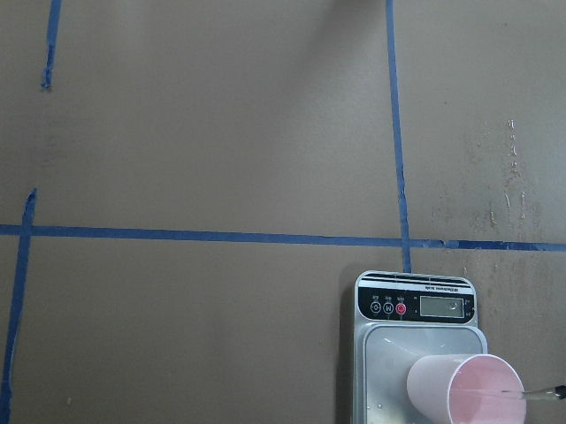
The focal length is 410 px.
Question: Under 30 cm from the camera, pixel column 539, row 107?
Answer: No.

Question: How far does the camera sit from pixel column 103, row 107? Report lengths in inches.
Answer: Approx. 17.0 in.

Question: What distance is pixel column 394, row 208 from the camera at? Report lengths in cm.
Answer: Approx. 48.9 cm.

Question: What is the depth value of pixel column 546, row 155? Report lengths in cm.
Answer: Approx. 56.0 cm.

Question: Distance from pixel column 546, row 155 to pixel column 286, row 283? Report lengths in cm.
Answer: Approx. 40.5 cm.

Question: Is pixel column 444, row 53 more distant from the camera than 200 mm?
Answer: Yes.

